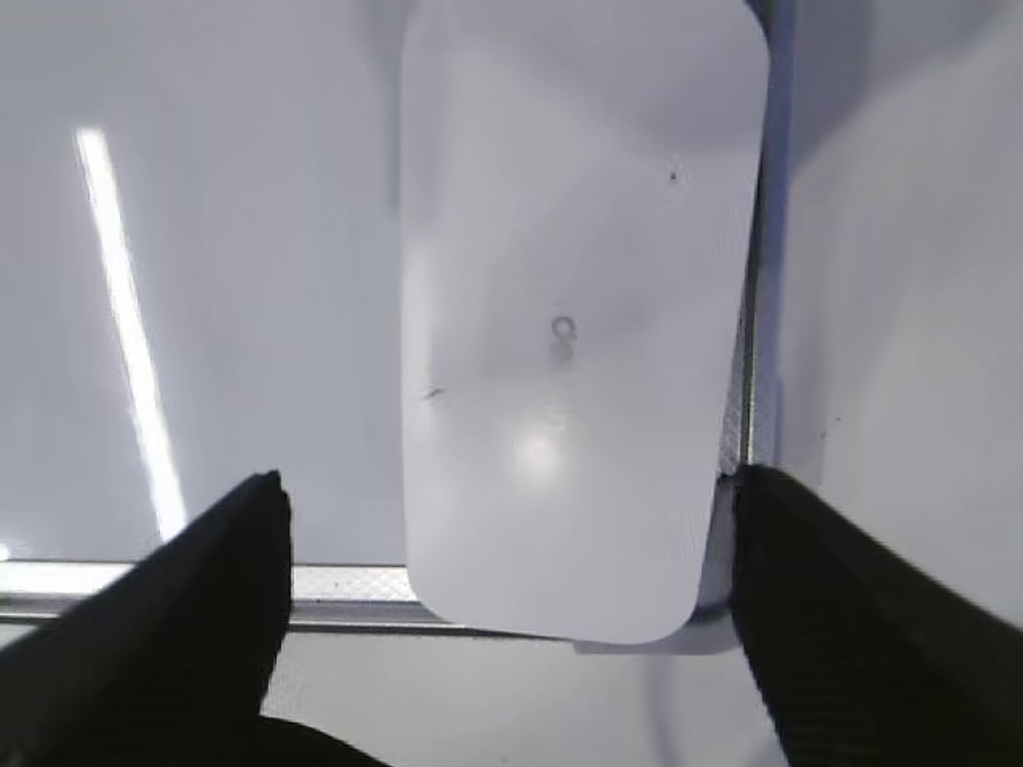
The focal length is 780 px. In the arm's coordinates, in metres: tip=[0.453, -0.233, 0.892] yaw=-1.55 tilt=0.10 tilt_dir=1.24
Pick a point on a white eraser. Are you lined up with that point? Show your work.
White eraser: pixel (576, 304)
Spot straight below the gripper: (519, 428)
Offset right in the image ≈ 0.010 m
Offset up in the image ≈ 0.025 m
Image right, in the arm's axes = (cos(yaw), sin(yaw)) = (cos(-1.55), sin(-1.55)) = (0.021, -1.000)
Image up, in the arm's axes = (-sin(yaw), cos(yaw)) = (1.000, 0.021)
Move = offset right × image right + offset up × image up = 0.010 × (0.021, -1.000) + 0.025 × (1.000, 0.021) = (0.025, -0.009) m
Target = tip + move = (0.453, -0.233) + (0.025, -0.009) = (0.478, -0.242) m
Distance to move = √(0.025² + (-0.009)²) = 0.027 m
Lined up (within 0.02 m)? 0.027 ≥ 0.02, so no
